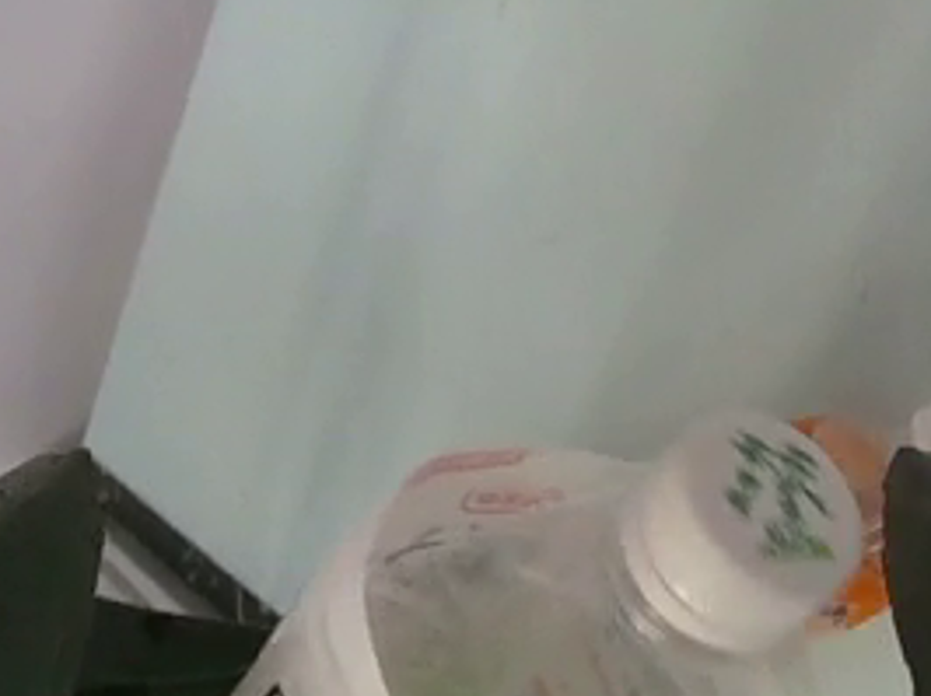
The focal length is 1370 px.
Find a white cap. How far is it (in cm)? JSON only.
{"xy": [743, 529], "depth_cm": 19.2}
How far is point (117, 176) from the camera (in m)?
0.850
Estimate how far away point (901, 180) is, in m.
0.459
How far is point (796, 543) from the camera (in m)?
0.195
